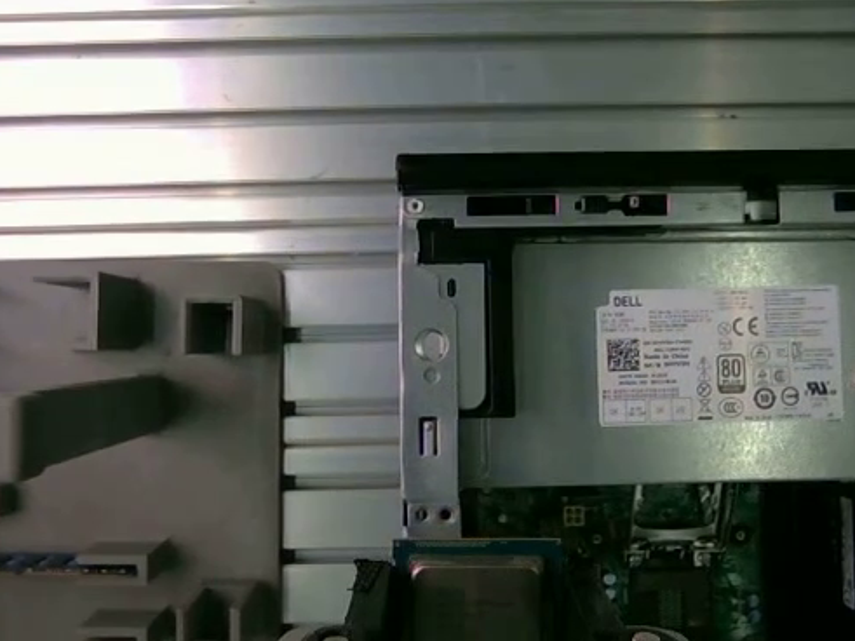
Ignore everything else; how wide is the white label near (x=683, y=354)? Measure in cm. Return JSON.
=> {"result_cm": 4.2}
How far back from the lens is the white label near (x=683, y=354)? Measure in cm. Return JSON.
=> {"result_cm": 21.6}
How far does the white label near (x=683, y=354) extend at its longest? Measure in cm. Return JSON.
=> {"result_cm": 7.7}
